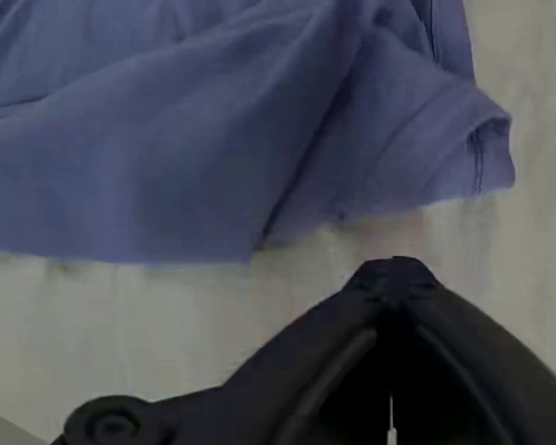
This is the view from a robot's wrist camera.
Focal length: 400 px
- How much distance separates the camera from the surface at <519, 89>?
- 14.3 cm
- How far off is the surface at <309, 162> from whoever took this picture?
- 17.3 cm
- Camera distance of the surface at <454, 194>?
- 14.9 cm
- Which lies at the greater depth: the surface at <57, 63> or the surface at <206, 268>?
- The surface at <57, 63>
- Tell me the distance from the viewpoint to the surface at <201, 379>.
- 19.5 cm
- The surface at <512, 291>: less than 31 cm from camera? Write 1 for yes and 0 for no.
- 1
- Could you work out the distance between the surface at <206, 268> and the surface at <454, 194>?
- 11.7 cm
